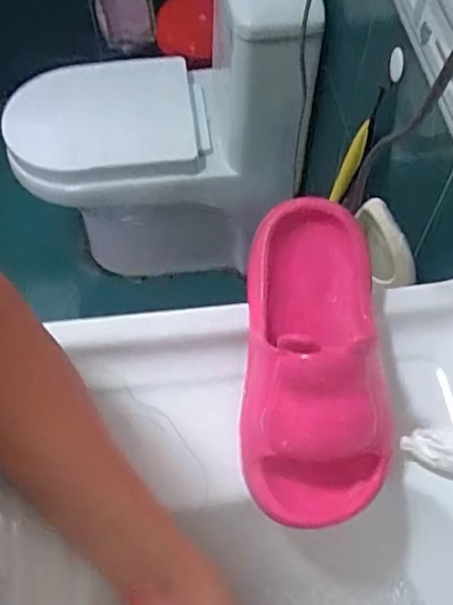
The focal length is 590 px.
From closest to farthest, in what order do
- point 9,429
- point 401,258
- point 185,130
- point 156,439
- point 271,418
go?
point 9,429 → point 271,418 → point 156,439 → point 401,258 → point 185,130

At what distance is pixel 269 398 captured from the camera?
0.413 metres

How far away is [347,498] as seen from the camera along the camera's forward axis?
0.411 meters

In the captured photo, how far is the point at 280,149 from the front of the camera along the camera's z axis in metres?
1.538

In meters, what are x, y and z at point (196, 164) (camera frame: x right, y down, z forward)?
(-0.067, -0.298, 1.354)

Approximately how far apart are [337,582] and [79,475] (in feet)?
0.808

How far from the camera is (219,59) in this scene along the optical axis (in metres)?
1.503

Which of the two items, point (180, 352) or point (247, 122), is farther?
point (247, 122)

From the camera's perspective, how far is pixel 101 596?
41.4 centimetres

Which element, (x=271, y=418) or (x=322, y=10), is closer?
(x=271, y=418)

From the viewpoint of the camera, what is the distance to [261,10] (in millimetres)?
1225

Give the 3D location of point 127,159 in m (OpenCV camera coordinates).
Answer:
(-0.226, -0.317, 1.382)

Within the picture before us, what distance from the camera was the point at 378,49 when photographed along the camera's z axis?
3.484ft

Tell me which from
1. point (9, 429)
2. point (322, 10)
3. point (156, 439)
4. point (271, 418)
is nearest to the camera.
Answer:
point (9, 429)

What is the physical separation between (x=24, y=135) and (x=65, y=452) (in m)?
1.116

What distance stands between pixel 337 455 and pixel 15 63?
6.142ft

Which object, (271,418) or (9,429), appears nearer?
(9,429)

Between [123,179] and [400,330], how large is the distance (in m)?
0.945

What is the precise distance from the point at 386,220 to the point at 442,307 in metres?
0.238

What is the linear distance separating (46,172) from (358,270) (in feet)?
3.363

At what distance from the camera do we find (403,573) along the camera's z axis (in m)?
0.471

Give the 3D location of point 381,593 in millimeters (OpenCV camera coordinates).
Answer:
(131, 246, 467)

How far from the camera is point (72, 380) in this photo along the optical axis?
0.401m
